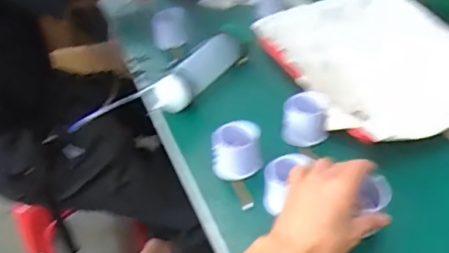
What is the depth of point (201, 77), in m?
0.700
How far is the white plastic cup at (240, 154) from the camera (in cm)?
59.1
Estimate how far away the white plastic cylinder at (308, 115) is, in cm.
62.8
